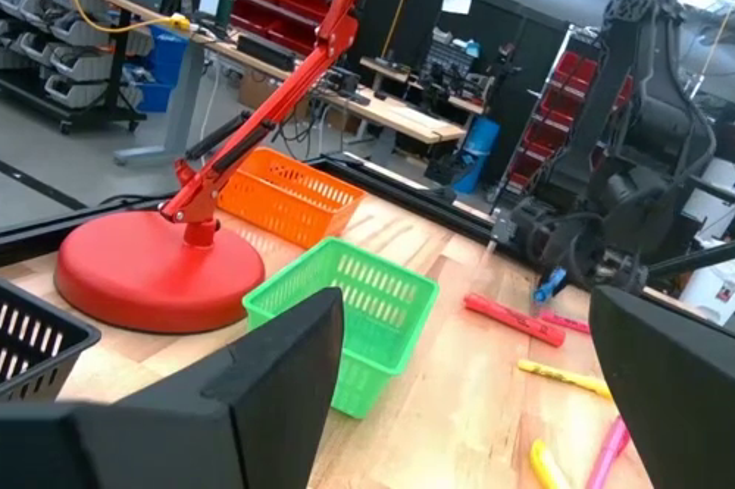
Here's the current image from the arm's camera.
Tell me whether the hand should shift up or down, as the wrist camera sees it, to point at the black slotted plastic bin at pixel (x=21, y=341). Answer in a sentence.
Camera frame says down.
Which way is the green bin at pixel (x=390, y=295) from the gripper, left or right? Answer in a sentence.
The answer is left.
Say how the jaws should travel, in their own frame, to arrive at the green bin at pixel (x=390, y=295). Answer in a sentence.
Using the gripper's own axes, the move from the fingertips to the green bin at pixel (x=390, y=295) is 4.7 centimetres to the left, 15.3 centimetres down and 29.6 centimetres forward.
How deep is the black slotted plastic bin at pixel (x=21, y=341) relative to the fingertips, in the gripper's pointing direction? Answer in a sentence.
That'd be 11.6 centimetres.
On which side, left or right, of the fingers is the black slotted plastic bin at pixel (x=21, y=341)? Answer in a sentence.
For the black slotted plastic bin at pixel (x=21, y=341), it's left.
